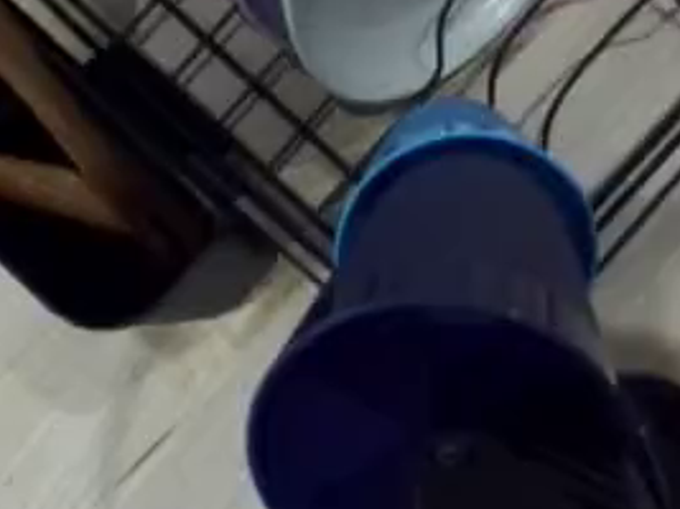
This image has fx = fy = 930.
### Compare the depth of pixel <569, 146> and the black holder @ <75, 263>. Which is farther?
pixel <569, 146>

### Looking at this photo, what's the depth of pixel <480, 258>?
0.184 m

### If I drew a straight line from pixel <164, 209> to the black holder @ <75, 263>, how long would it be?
0.033 m

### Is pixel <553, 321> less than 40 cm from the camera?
yes

